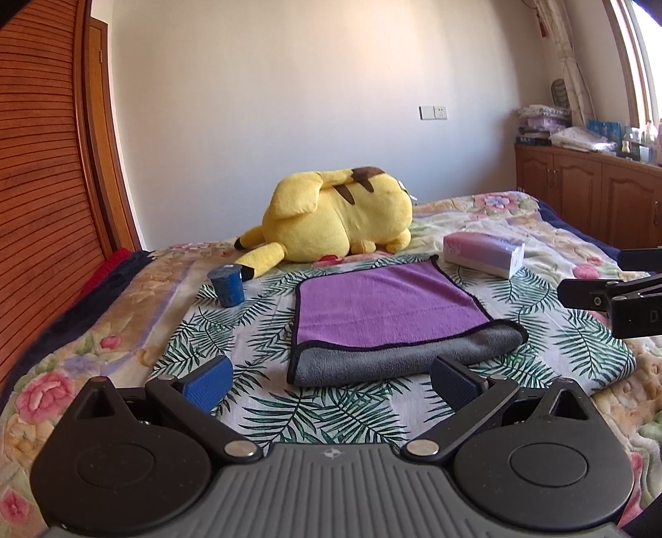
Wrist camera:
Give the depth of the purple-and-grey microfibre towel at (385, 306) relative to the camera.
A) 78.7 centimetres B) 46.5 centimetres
B)
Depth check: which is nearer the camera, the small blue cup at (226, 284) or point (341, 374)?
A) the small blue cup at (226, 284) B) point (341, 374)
B)
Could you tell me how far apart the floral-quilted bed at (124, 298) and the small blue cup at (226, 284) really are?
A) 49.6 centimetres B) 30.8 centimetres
B)
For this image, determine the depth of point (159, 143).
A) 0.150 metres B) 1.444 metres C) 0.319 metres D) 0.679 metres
B)
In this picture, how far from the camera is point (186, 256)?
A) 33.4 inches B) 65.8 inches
A)
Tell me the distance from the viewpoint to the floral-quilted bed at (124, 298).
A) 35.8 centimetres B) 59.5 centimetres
B)
